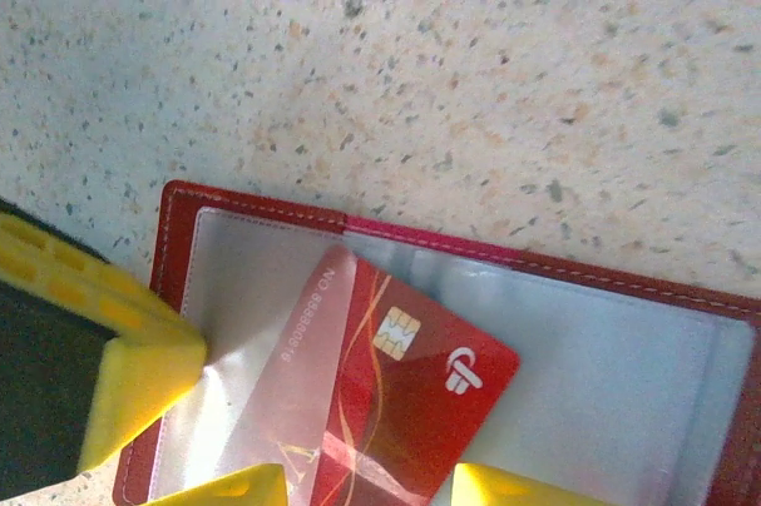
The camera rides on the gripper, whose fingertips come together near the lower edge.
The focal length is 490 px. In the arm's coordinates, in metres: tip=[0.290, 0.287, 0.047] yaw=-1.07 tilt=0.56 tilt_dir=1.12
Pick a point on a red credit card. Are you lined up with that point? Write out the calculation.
Red credit card: pixel (423, 376)
Spot straight below the gripper: (408, 446)
Offset right in the picture ≈ 0.004 m
Offset up in the picture ≈ 0.017 m
Picture right, in the arm's axes = (cos(yaw), sin(yaw)) = (cos(-1.07), sin(-1.07)) = (0.480, -0.877)
Picture up, in the arm's axes = (-sin(yaw), cos(yaw)) = (0.877, 0.480)
Move = offset right × picture right + offset up × picture up = 0.004 × (0.480, -0.877) + 0.017 × (0.877, 0.480) = (0.017, 0.005) m
Goal = tip + move = (0.290, 0.287) + (0.017, 0.005) = (0.307, 0.292) m
Length of the move = √(0.017² + 0.005²) = 0.018 m
Lined up (within 0.02 m)? 0.018 < 0.02, so yes
